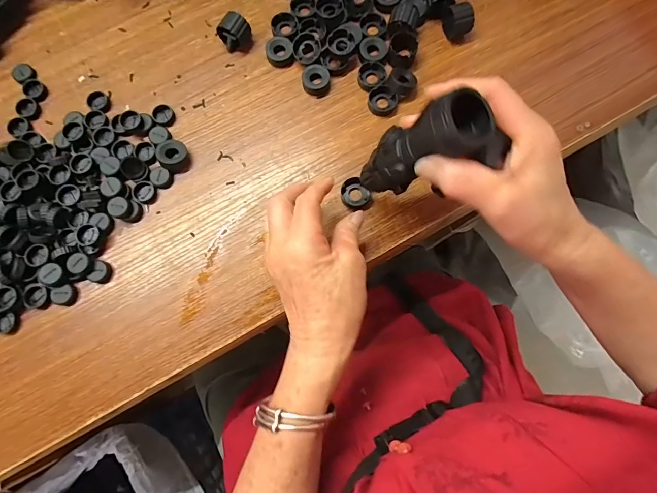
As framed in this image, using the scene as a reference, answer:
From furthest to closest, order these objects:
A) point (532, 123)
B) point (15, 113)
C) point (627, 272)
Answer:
point (15, 113), point (627, 272), point (532, 123)

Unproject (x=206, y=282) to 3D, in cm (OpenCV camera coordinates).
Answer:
(-11.8, 3.5, 36.4)

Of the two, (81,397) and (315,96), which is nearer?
(81,397)

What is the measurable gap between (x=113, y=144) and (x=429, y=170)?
32.9cm

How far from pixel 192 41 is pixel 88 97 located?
127 millimetres

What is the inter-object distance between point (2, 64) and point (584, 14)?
2.163ft

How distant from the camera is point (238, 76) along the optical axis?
0.412 metres

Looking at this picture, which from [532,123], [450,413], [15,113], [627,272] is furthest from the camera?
[15,113]

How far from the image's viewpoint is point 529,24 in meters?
0.424

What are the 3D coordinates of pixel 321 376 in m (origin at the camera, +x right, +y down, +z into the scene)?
(-0.006, 0.099, 0.285)

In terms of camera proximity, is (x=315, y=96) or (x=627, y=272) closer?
(x=627, y=272)

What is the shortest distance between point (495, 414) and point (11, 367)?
0.426 m

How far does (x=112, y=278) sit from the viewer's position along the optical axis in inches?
14.32

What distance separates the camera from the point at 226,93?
16.07 inches

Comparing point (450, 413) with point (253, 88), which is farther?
point (253, 88)

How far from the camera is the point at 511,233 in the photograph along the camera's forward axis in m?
0.254

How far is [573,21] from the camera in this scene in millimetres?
427

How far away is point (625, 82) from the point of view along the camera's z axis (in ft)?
1.365

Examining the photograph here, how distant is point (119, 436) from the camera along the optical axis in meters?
0.583

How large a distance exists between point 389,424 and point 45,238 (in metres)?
0.377

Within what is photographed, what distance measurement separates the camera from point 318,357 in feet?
0.932

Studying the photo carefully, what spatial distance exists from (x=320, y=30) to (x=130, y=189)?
0.879 ft

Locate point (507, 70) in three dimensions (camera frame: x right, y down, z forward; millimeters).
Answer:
(197, -193, 411)
